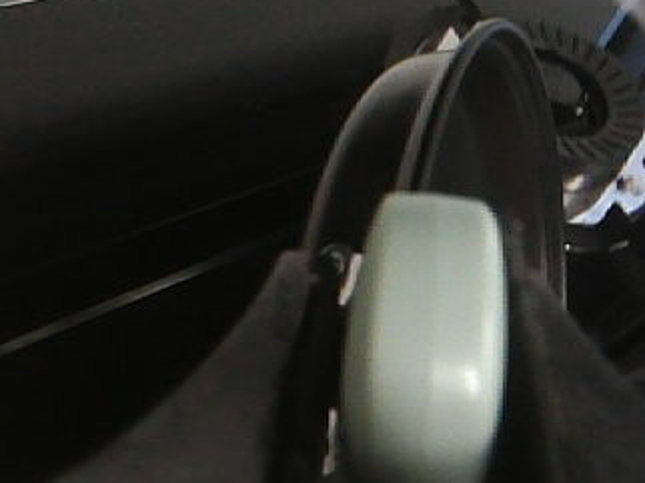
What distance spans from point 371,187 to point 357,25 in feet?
1.304

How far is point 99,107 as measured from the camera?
0.477 metres

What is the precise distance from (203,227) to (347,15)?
190 mm

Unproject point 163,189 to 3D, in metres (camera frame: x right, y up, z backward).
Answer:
(-0.072, 0.024, -0.455)

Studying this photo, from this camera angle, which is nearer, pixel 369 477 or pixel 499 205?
pixel 369 477

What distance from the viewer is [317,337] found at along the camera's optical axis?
0.107 m

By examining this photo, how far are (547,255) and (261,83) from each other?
289mm

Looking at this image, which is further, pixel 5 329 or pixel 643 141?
pixel 643 141

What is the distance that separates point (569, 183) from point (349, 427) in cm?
42.6

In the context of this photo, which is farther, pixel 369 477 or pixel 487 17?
pixel 487 17

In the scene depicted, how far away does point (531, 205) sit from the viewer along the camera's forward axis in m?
0.252

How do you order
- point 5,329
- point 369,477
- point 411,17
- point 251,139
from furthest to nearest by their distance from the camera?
point 411,17
point 251,139
point 5,329
point 369,477

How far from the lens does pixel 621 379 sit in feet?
0.311

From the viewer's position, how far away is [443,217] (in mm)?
109

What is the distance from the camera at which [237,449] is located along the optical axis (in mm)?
80

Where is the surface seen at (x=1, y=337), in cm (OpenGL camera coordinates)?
(-12.1, -3.5, -39.8)

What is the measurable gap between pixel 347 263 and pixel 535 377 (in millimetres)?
41

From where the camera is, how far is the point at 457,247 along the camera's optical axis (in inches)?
4.17

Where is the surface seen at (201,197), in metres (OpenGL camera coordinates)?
(-0.055, 0.020, -0.458)

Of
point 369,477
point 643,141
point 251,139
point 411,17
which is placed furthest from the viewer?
point 411,17

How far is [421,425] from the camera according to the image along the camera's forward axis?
9.5 cm

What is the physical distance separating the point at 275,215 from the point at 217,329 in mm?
67

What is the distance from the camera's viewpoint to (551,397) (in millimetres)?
89
